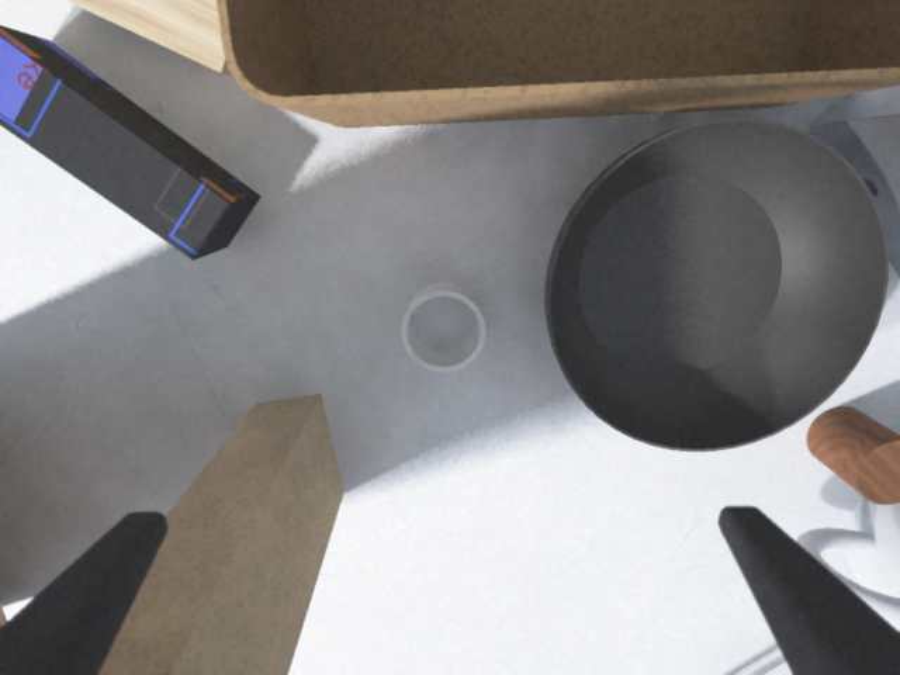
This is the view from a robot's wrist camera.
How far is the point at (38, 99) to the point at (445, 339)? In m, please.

0.168 metres

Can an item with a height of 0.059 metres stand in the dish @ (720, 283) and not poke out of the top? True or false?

false

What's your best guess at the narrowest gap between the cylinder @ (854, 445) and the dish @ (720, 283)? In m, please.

0.033 metres

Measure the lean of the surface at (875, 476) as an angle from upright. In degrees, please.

90 deg

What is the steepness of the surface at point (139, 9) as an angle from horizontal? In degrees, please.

0 deg

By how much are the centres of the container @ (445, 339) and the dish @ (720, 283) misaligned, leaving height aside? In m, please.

0.102 metres

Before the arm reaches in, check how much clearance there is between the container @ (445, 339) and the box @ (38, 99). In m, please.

0.074 metres

